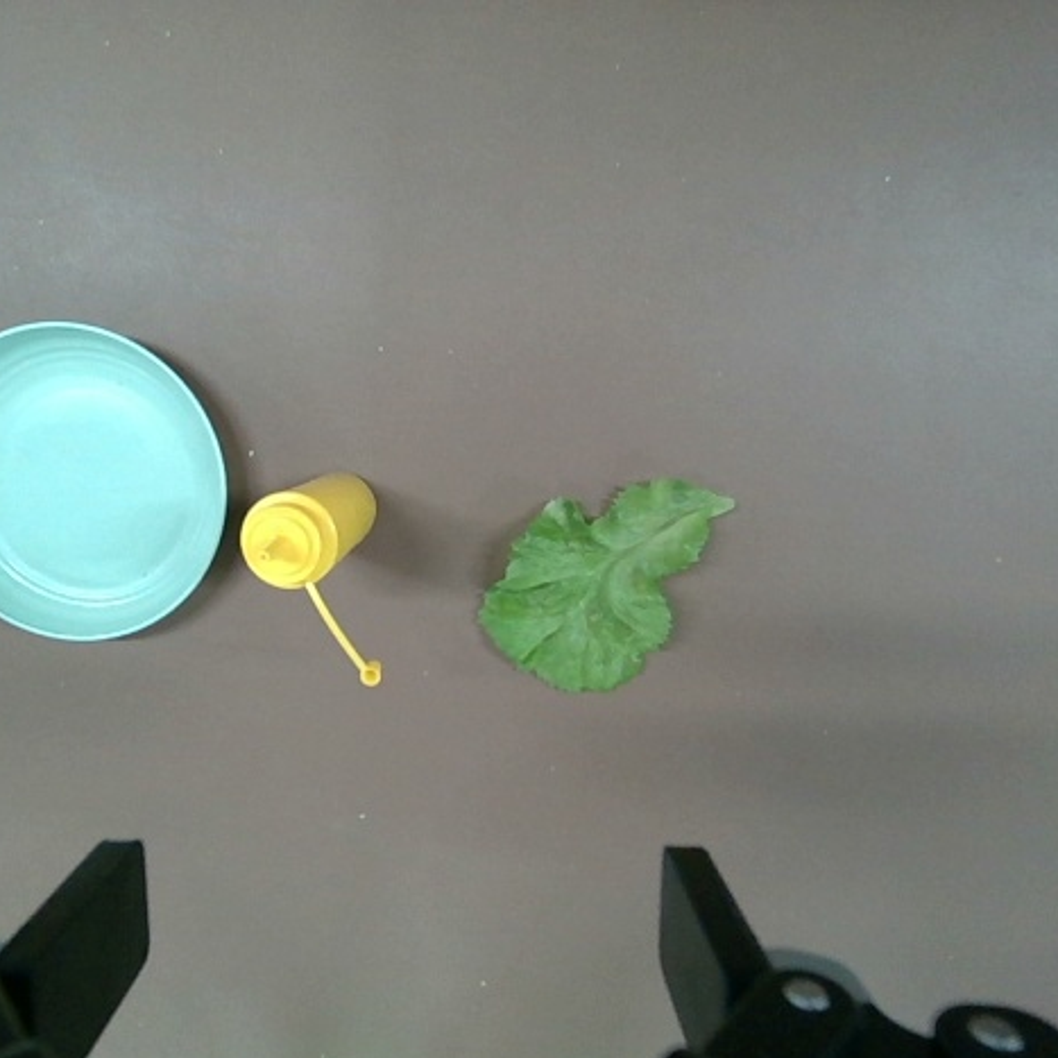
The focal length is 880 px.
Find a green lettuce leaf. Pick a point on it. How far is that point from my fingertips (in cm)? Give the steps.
Where the fingertips would meet: at (412, 866), depth: about 16.4 cm
Green lettuce leaf: at (578, 610), depth: about 55.7 cm
Forward = object depth - fingertip depth = 55.7 - 16.4 = 39.3 cm
Right of the fingertips: about 8.0 cm
Down from the fingertips: about -2.0 cm
Straight-line distance = sqrt(forward^2 + right^2 + down^2) = sqrt(39.3^2 + 8.0^2 + (-2.0)^2) = 40.2 cm
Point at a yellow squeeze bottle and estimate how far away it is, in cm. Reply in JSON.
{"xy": [306, 526], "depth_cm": 41.1}
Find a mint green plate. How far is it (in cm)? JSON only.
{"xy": [69, 476], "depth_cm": 56.0}
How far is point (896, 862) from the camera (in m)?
0.589
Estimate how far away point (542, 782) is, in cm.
59.1
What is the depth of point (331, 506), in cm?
44.5
